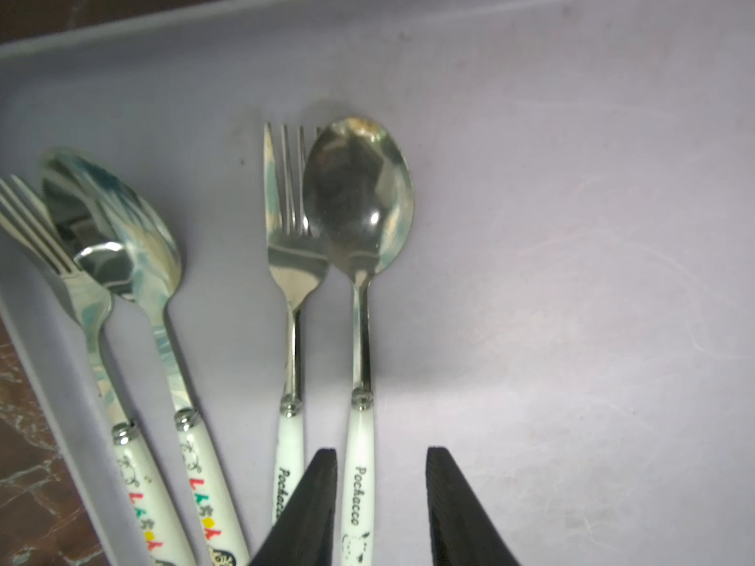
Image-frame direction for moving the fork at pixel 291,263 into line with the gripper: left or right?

right

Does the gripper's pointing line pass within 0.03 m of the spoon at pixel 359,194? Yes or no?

no

